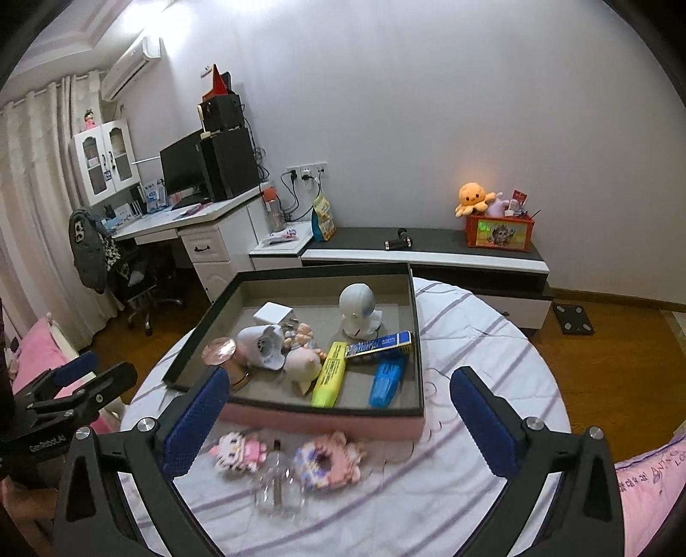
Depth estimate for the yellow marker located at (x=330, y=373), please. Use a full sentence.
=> From where the picture was taken, the yellow marker located at (x=330, y=373) is about 28.0 cm away.
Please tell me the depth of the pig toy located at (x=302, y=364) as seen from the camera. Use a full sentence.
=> The photo places the pig toy located at (x=302, y=364) at a depth of 26.8 cm.
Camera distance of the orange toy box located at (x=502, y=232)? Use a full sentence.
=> The range from the camera to the orange toy box located at (x=502, y=232) is 101.6 cm.
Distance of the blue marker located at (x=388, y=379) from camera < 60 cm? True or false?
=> true
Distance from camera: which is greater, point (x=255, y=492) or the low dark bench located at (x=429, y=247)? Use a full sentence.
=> Of the two, point (x=255, y=492) and the low dark bench located at (x=429, y=247), the farther is the low dark bench located at (x=429, y=247).
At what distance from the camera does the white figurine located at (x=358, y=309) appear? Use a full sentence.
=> The camera is separated from the white figurine located at (x=358, y=309) by 30.2 cm.
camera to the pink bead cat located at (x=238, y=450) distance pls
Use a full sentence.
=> Relative to the camera, the pink bead cat located at (x=238, y=450) sits at a depth of 20.5 cm.
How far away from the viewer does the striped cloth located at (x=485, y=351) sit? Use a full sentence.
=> Relative to the camera, the striped cloth located at (x=485, y=351) sits at a depth of 27.9 cm.
